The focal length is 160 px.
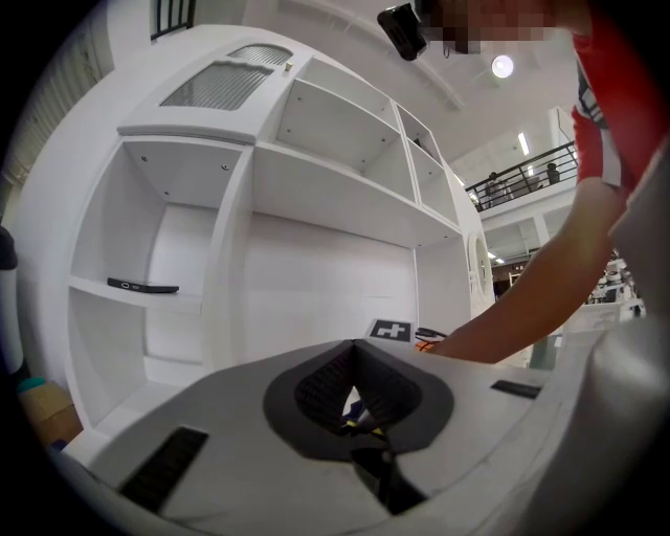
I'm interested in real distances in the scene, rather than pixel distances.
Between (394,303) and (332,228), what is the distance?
377mm

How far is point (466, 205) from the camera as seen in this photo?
1.38 m

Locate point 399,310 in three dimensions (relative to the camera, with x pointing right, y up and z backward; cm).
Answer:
(25.1, -18.1, -61.5)

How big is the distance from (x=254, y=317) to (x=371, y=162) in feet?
2.28

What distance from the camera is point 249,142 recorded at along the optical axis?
196 mm

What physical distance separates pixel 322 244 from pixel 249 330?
329 millimetres

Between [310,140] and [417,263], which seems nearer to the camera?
[310,140]

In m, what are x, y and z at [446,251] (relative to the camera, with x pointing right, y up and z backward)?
(0.433, 0.060, -0.562)

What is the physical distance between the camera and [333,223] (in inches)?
18.99

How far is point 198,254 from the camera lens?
12.68 inches

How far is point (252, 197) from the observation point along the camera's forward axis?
32.7 cm

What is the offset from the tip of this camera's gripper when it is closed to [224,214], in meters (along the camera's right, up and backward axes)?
(-0.154, 0.121, -0.061)

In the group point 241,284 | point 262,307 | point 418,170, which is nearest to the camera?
point 241,284

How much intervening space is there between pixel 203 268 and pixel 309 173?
1.112 feet

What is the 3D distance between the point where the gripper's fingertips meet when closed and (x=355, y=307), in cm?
42.3

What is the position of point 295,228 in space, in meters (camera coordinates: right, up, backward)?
(-0.130, 0.116, -0.466)

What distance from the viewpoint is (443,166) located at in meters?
0.56

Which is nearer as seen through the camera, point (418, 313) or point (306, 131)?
point (306, 131)

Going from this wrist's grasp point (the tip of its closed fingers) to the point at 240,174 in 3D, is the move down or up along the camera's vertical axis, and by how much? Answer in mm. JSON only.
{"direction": "up", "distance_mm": 187}

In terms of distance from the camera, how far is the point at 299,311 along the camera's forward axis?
43.6cm

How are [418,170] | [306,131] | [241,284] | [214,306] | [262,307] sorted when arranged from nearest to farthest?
[214,306] < [241,284] < [262,307] < [306,131] < [418,170]

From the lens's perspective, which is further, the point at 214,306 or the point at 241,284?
the point at 241,284

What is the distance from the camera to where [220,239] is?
164 mm

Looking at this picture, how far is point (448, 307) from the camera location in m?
0.53

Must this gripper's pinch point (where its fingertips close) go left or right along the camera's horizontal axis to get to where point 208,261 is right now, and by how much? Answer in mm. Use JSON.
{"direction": "left", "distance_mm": 161}

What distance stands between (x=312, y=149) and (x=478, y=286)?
1471mm

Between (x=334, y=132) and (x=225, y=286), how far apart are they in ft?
1.87
